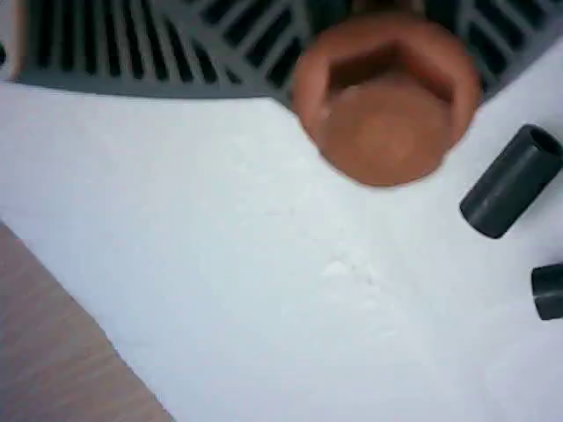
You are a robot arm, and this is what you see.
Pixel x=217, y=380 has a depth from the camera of 0.22 m.
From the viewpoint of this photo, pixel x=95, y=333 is 0.22 m away.
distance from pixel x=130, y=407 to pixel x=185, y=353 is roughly 0.04 m
